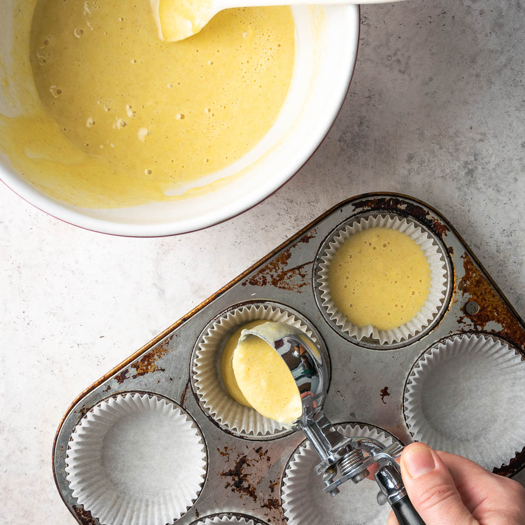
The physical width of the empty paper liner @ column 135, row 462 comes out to 80mm.
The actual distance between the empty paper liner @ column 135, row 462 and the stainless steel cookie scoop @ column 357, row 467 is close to 147mm.
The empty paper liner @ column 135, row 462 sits 482mm from the camera.
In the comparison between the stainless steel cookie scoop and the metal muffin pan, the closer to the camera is the stainless steel cookie scoop.
